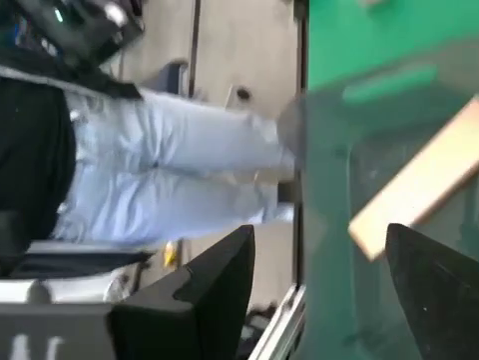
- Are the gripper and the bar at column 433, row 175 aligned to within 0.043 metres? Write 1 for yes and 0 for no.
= 0
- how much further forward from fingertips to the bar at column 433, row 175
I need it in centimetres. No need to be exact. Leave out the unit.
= 10
